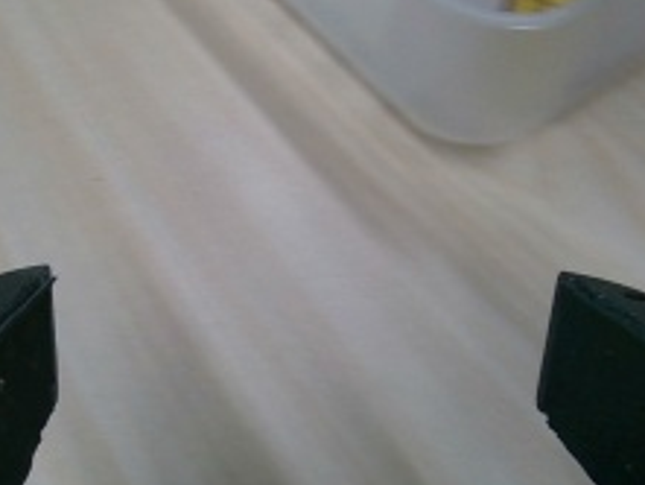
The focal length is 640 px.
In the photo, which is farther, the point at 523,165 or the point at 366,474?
the point at 523,165

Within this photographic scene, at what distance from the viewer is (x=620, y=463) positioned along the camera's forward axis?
0.080 meters

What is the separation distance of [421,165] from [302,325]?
5.8 centimetres

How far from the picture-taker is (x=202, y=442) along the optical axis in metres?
0.135

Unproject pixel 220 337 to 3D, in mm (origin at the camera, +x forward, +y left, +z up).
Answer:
(148, 25, -22)

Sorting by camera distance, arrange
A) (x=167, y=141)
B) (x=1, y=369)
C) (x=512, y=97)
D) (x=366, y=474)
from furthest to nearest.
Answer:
(x=167, y=141), (x=512, y=97), (x=366, y=474), (x=1, y=369)

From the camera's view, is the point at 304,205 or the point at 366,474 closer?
the point at 366,474

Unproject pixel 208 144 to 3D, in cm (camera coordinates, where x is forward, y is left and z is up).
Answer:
(17.9, 3.3, 2.8)

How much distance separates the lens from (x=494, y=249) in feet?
0.546

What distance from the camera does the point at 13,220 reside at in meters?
0.161

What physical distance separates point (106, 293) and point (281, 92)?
0.263 ft

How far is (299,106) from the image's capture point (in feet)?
0.616

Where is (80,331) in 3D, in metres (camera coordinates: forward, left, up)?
(0.146, 0.058, -0.021)

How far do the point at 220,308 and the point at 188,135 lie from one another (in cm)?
5.6

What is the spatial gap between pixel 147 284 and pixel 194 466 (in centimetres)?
4.6

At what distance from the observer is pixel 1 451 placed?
7.1 cm

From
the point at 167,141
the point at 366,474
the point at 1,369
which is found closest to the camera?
the point at 1,369

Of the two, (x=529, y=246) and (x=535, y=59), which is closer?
(x=535, y=59)

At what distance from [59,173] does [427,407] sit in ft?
0.375

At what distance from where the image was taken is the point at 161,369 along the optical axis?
0.470ft

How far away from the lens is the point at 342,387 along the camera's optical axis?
0.475 ft

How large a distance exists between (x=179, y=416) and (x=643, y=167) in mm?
139

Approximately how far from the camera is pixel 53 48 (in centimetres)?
19.5
